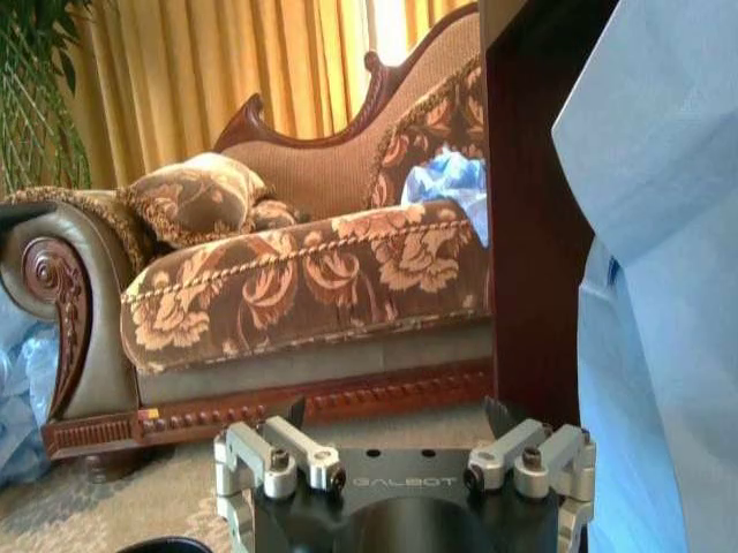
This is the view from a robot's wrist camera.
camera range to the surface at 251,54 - 2.465 m
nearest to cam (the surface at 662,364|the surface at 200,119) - The surface at 662,364
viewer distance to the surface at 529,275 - 0.577 m
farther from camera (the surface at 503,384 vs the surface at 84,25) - The surface at 84,25
